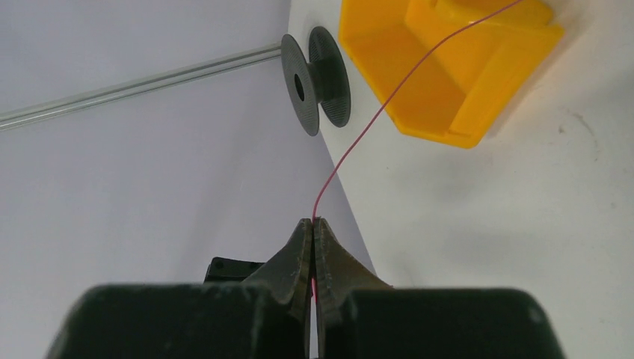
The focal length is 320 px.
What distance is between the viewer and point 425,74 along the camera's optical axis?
32.0cm

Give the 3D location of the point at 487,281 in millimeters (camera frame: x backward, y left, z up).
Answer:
(-378, -200, -117)

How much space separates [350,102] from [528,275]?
15.38 inches

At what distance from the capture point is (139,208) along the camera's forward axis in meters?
0.81

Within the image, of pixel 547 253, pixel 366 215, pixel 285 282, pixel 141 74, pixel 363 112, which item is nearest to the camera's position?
pixel 285 282

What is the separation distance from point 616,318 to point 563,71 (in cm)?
18.9

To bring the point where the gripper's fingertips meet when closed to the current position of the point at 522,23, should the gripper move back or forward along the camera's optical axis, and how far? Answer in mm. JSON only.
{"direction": "forward", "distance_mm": 41}

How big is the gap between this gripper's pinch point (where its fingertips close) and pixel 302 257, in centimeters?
5.6

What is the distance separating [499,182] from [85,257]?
89.2 cm

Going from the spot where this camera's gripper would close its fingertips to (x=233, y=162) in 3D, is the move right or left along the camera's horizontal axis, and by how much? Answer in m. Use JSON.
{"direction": "left", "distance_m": 0.221}

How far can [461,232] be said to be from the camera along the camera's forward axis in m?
0.40

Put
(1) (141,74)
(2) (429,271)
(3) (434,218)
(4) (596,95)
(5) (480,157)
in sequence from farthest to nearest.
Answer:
(1) (141,74)
(2) (429,271)
(3) (434,218)
(5) (480,157)
(4) (596,95)

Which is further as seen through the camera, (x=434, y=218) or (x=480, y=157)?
(x=434, y=218)

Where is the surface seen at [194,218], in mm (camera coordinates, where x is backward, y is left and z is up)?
(-824, 314, -93)

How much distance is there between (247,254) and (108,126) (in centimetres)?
48.6

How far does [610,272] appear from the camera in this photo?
235mm

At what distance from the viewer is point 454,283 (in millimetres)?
451

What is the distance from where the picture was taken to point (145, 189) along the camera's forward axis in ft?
2.68

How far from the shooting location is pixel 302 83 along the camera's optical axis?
59.3 centimetres

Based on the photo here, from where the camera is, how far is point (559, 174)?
24.7cm

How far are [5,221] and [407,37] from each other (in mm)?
967

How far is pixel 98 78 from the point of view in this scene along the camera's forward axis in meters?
0.79

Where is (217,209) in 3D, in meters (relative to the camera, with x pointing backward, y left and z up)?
(-0.835, 0.260, -0.071)

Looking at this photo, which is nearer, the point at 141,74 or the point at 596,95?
the point at 596,95

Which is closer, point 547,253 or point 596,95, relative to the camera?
point 596,95

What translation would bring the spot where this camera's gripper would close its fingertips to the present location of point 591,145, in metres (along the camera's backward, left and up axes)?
(-0.069, -0.188, 0.043)

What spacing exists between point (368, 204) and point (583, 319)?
0.43 meters
